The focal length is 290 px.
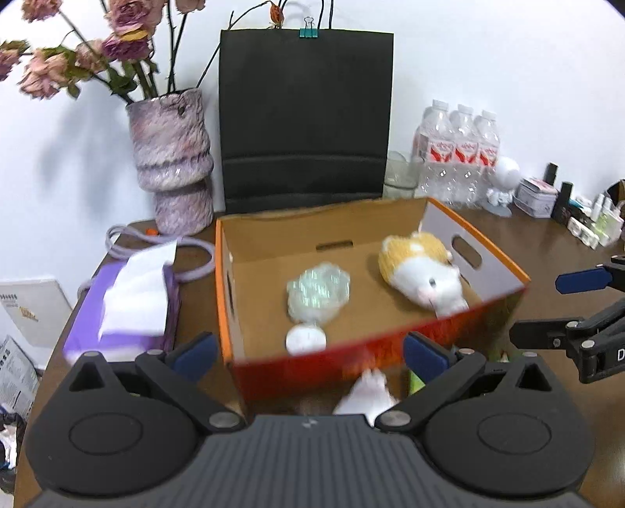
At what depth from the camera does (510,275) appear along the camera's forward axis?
0.974 ft

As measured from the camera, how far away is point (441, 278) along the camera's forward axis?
298mm

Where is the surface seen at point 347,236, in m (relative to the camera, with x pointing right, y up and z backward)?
(0.056, 0.040, -0.439)

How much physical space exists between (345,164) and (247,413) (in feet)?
1.216

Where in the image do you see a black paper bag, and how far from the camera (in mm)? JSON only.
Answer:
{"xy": [304, 117], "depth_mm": 393}

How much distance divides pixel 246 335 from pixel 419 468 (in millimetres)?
284

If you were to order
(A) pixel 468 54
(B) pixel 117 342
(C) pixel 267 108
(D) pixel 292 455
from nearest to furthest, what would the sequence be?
(D) pixel 292 455
(B) pixel 117 342
(C) pixel 267 108
(A) pixel 468 54

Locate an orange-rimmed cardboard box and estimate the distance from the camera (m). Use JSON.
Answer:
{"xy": [224, 282], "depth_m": 0.280}

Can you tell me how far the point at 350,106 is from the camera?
38.5cm

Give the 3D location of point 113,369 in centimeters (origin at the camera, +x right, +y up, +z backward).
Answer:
(-6.6, -3.5, -7.7)

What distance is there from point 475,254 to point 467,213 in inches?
10.40

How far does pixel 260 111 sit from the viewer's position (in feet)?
1.241

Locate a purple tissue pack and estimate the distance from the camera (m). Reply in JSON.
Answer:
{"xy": [128, 300], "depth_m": 0.238}

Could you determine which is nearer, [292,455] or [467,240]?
[292,455]

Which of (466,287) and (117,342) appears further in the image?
(466,287)

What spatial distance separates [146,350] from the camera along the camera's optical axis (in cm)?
21.3

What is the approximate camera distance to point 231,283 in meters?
0.337

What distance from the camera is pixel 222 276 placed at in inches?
10.93

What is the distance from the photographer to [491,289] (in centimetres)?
33.1

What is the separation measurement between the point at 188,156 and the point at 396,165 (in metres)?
0.384
